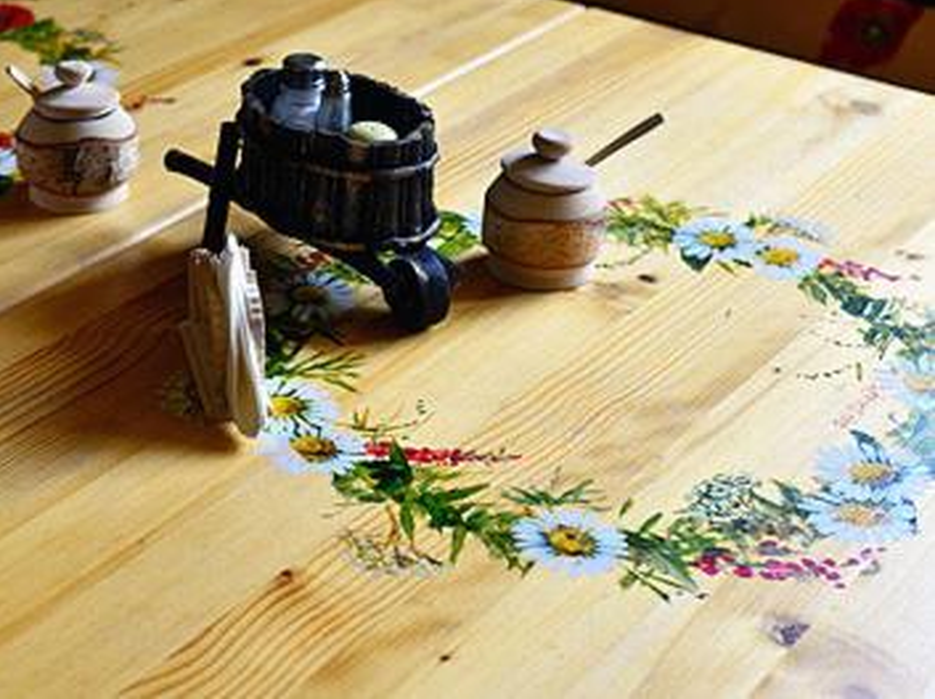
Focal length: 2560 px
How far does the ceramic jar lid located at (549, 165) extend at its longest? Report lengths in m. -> Approx. 0.06 m
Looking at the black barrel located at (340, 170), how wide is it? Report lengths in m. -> Approx. 0.12 m
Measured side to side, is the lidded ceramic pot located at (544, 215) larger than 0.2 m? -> Nope
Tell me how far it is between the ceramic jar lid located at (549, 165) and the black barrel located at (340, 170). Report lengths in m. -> Approx. 0.14 m
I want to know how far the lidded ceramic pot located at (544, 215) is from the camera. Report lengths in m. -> Approx. 1.57 m
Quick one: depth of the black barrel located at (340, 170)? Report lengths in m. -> Approx. 1.54 m
